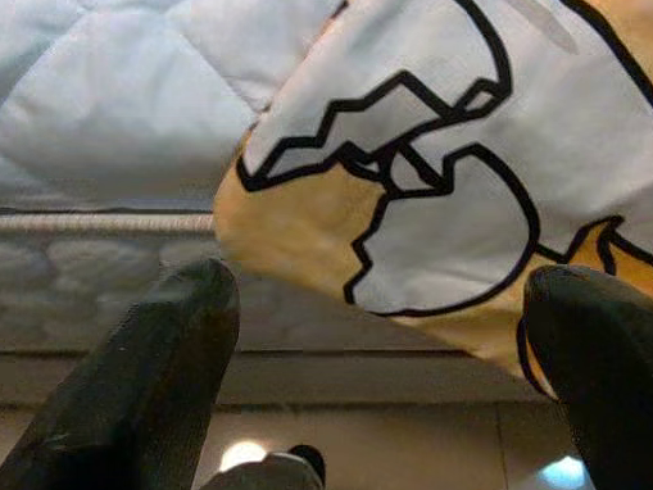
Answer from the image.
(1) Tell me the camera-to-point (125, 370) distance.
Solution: 0.065 m
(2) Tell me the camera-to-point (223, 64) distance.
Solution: 0.246 m
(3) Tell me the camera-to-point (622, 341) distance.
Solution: 0.070 m
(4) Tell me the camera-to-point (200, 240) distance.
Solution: 0.311 m
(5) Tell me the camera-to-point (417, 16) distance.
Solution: 0.222 m
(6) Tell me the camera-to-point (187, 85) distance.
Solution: 0.247 m
